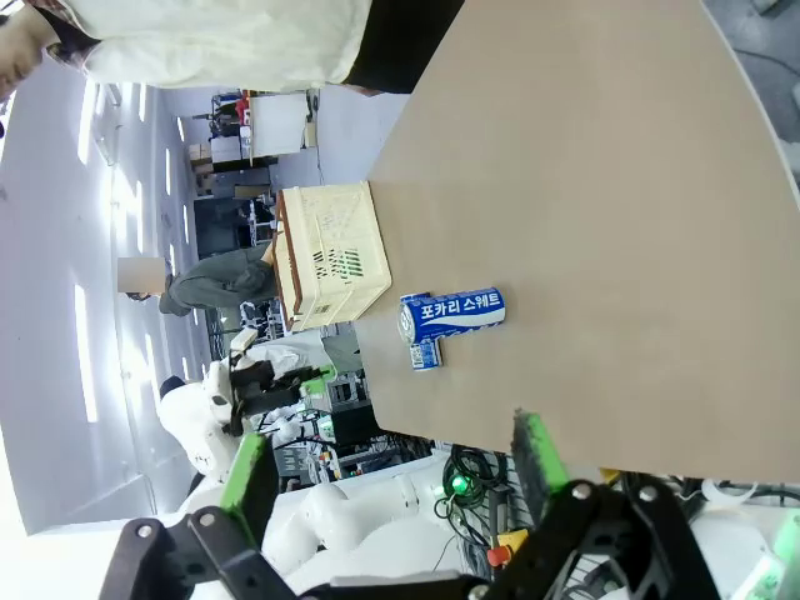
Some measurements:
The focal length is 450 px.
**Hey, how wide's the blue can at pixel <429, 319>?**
4.8 cm

